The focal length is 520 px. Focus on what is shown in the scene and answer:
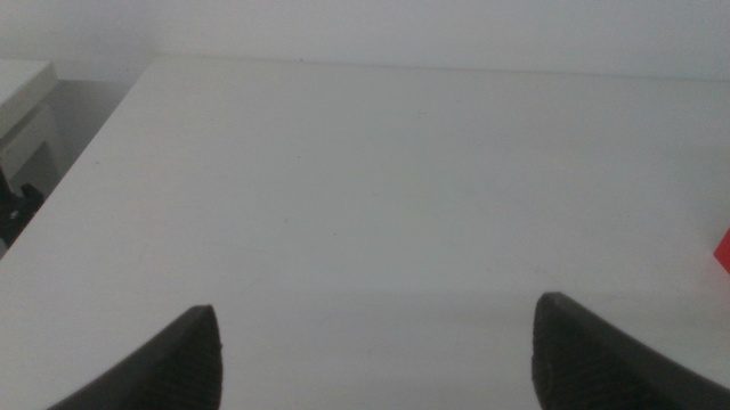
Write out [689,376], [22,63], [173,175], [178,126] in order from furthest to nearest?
[22,63]
[178,126]
[173,175]
[689,376]

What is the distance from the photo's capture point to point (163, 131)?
47.8 centimetres

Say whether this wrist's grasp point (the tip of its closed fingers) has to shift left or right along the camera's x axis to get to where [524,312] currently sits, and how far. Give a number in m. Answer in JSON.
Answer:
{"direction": "right", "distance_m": 0.092}

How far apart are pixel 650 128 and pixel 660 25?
6.22 inches

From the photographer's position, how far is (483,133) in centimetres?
49.8

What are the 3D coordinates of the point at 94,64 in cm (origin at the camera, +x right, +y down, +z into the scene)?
(-31.8, -16.6, 61.2)

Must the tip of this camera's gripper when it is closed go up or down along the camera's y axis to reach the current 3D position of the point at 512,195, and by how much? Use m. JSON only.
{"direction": "up", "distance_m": 0.039}

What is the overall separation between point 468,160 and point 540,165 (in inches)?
2.44

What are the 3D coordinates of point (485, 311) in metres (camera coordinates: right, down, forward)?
(0.073, 0.064, 0.311)

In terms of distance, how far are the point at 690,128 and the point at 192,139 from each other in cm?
49.6

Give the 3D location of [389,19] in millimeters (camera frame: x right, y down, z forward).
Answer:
(29, -213, 593)

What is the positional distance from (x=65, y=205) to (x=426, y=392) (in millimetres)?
293

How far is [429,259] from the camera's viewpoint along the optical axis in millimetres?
349

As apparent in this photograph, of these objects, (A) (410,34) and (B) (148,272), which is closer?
(B) (148,272)

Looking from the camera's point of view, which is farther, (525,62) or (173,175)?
(525,62)

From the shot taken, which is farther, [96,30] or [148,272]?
[96,30]

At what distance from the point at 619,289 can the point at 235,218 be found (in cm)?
26.4

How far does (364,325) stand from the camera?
30.0cm

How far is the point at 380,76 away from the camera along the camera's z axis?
0.615 metres

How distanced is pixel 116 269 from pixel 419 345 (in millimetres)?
196

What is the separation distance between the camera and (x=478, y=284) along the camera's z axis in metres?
0.330

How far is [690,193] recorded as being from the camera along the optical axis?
43.0 cm

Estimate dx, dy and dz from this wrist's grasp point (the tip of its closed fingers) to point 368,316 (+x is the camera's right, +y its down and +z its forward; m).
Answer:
(-0.001, 0.035, 0.186)

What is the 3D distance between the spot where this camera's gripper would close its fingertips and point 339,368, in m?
0.166

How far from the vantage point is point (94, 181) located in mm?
409

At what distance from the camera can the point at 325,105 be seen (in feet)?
1.776

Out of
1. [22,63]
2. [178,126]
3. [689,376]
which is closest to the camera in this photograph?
[689,376]
